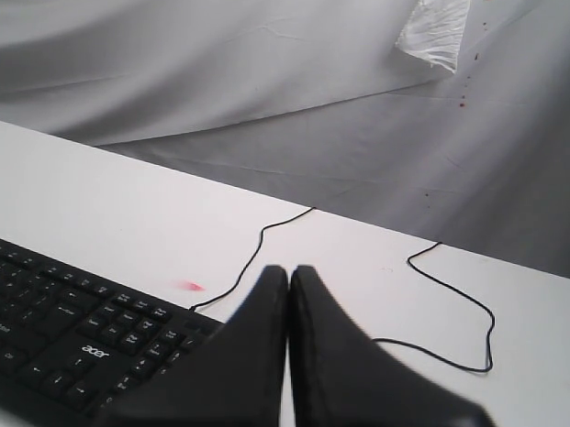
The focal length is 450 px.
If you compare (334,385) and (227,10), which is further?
(227,10)

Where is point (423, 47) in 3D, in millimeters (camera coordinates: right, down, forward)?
(321, -386, 1041)

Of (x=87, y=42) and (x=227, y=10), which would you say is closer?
(x=227, y=10)

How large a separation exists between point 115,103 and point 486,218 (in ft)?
3.51

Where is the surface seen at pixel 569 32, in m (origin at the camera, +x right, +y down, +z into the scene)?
(0.629, -0.401, 0.995)

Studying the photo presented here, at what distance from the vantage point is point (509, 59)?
1040 millimetres

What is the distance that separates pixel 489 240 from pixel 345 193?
39.7 centimetres

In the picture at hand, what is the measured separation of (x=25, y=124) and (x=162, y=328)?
1274mm

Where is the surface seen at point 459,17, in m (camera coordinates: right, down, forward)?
(0.389, -0.437, 1.003)

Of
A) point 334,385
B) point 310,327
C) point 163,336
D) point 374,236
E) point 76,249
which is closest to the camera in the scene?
point 334,385

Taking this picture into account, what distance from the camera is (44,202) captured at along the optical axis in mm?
600

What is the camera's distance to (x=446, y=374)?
433mm

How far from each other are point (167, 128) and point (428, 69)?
0.73 m

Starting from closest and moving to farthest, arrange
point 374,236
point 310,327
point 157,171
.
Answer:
point 310,327 → point 374,236 → point 157,171

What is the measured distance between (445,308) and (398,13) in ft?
2.57

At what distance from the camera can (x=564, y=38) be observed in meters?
1.00

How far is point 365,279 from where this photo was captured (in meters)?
0.56

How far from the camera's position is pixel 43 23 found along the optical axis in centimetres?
122.5

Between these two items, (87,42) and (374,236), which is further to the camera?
(87,42)

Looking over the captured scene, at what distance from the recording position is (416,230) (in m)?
1.25

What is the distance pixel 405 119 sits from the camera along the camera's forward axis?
3.749 feet

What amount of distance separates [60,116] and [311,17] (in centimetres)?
80.5

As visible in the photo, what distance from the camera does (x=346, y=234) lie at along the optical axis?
0.67 metres
